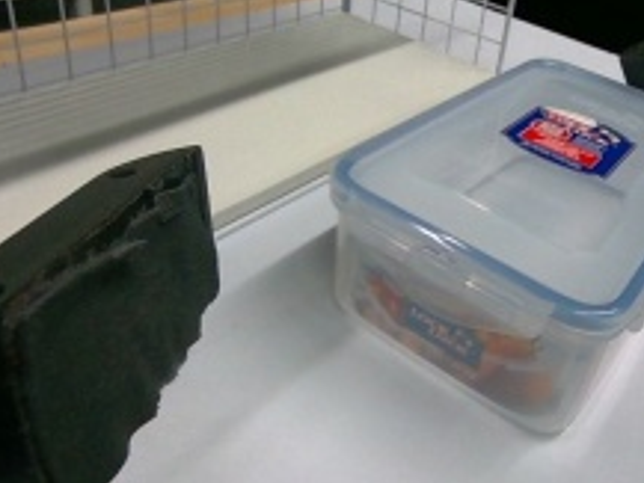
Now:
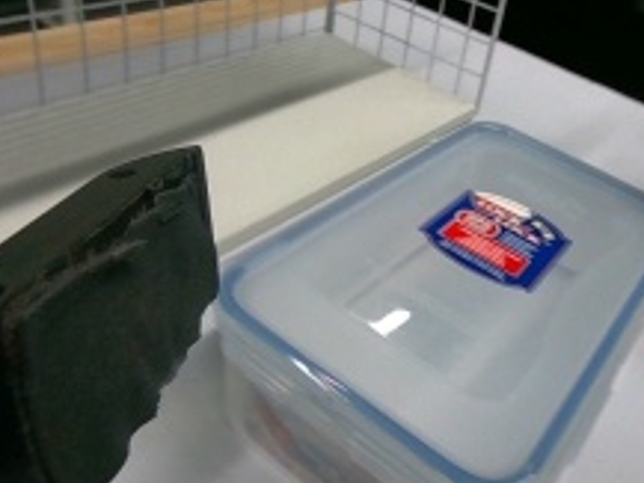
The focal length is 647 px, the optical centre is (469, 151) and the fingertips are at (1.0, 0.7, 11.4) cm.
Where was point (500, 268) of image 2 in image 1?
[576, 161]
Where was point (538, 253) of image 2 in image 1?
[608, 152]
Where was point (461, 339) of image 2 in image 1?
[550, 210]
